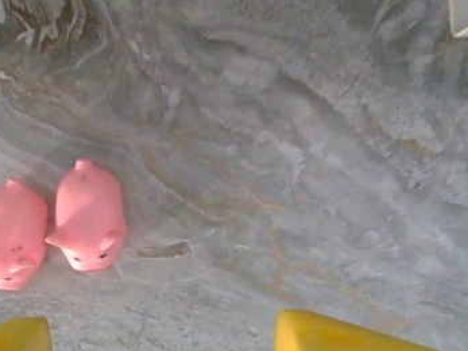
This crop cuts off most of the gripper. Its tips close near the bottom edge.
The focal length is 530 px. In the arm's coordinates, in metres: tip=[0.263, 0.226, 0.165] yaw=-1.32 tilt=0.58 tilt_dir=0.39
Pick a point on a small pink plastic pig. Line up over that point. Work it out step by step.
Small pink plastic pig: pixel (7, 250)
Spot straight below the gripper: (193, 260)
Offset right in the picture: about -0.078 m
Offset up in the picture: about 0.007 m
Picture right, in the arm's axes = (cos(yaw), sin(yaw)) = (cos(-1.32), sin(-1.32)) = (0.248, -0.969)
Picture up, in the arm's axes = (-sin(yaw), cos(yaw)) = (0.969, 0.248)
Move = offset right * picture right + offset up * picture up = -0.078 * (0.248, -0.969) + 0.007 * (0.969, 0.248) = (-0.013, 0.077) m
New position = tip + move = (0.263, 0.226) + (-0.013, 0.077) = (0.250, 0.303) m
Distance to move = sqrt((-0.013)^2 + 0.077^2) = 0.078 m
Lined up before the move (within 0.02 m)? 0.078 >= 0.02, so no
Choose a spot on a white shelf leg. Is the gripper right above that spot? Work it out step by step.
White shelf leg: pixel (465, 16)
Spot straight below the gripper: (193, 260)
Offset right in the picture: about 0.129 m
Offset up in the picture: about 0.108 m
Picture right, in the arm's axes = (cos(yaw), sin(yaw)) = (cos(-1.32), sin(-1.32)) = (0.248, -0.969)
Picture up, in the arm's axes = (-sin(yaw), cos(yaw)) = (0.969, 0.248)
Move = offset right * picture right + offset up * picture up = 0.129 * (0.248, -0.969) + 0.108 * (0.969, 0.248) = (0.137, -0.098) m
New position = tip + move = (0.263, 0.226) + (0.137, -0.098) = (0.400, 0.128) m
Distance to move = sqrt(0.137^2 + (-0.098)^2) = 0.168 m
Lined up (within 0.02 m)? 0.168 >= 0.02, so no
